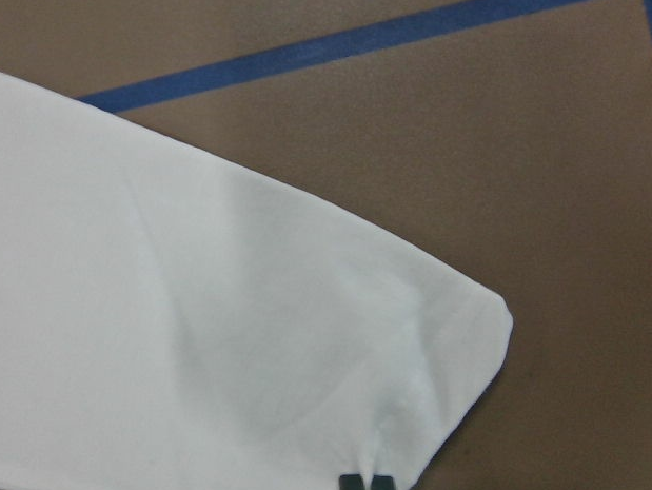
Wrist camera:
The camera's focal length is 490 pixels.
**Question:** Does the spot at pixel <557, 152> fall at a range of less than 0.2 m from the camera?
**Answer:** yep

**Question:** What distance separates the spot at pixel <425, 73> from the camera (metres)?
**Answer:** 0.176 m

**Question:** i need the depth for the spot at pixel <17, 348>
(in metres)
**Answer:** 0.191 m

**Question:** Depth estimate for the spot at pixel <383, 90>, please. (in metres)
**Answer:** 0.177 m

**Question:** Find the real distance, not the image one, between the spot at pixel <544, 6> and the spot at pixel <557, 152>. (in metres)
**Answer:** 0.052 m

**Question:** Find the depth of the spot at pixel <72, 114>. (in metres)
**Answer:** 0.192 m

**Question:** What's the straight distance from the spot at pixel <425, 73> over to the spot at pixel <383, 90> (metres)?
**Answer:** 0.016 m

**Question:** Say the depth of the spot at pixel <544, 6>. (in metres)
**Answer:** 0.171 m

